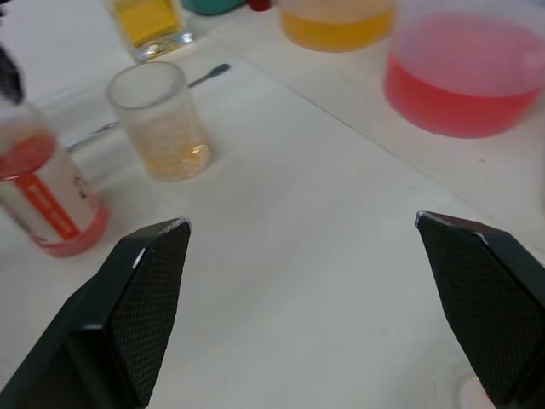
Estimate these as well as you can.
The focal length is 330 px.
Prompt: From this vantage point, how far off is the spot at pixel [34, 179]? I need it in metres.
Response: 0.231 m

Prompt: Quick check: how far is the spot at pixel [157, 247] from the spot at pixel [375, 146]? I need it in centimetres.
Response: 32.3 cm

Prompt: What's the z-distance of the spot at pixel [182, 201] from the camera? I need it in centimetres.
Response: 33.1 cm

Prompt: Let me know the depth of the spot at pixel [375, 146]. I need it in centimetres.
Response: 36.0 cm

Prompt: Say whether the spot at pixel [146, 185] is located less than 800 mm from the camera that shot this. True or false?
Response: true

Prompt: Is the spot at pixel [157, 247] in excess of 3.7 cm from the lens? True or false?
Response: true

